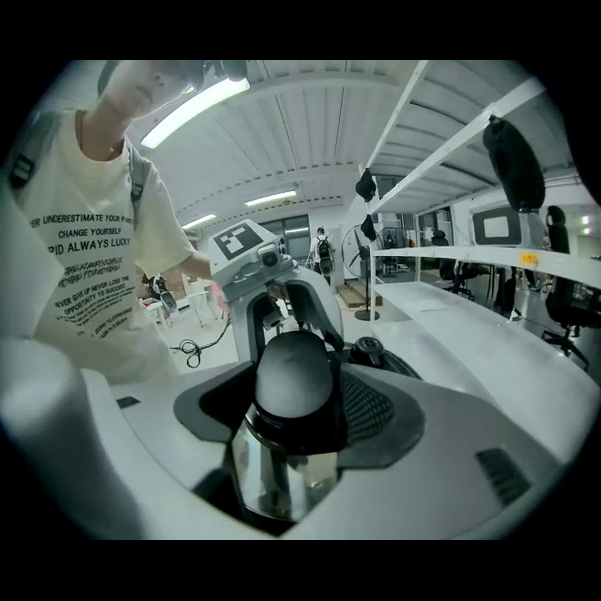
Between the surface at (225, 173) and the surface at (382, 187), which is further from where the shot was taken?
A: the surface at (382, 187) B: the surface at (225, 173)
A

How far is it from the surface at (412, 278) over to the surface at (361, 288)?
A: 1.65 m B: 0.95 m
A

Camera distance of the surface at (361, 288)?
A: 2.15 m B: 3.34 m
B

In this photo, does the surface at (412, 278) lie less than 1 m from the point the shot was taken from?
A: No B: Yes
A

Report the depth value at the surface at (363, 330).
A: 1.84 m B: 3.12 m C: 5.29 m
A

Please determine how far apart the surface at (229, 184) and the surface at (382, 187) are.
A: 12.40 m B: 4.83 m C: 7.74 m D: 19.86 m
B

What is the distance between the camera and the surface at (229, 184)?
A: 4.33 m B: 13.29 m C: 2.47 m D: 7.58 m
C

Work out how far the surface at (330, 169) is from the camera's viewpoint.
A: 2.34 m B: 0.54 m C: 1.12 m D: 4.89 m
A

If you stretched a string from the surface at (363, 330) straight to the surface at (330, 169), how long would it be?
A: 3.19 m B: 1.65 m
A

